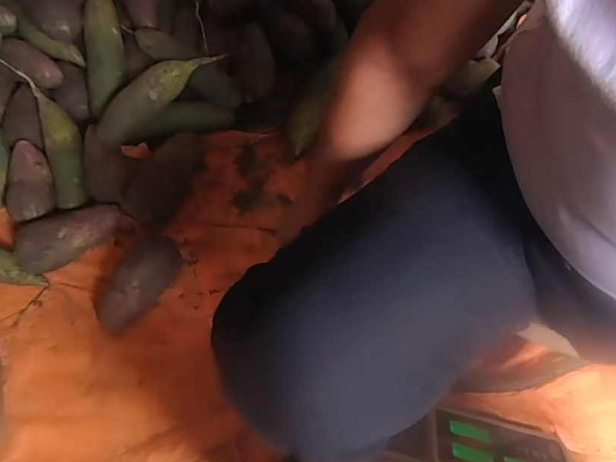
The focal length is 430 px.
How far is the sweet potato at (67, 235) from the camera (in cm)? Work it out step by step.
Opposite edges: (13, 253), (121, 217)
Actual size ≈ 17.7 cm
Size in pixels = sqrt((121 - 13)^2 + (253 - 217)^2) = 114 px
Distance from the camera = focal length * actual size / size in pixels = 430 * 17.7 / 114 = 66.8 cm
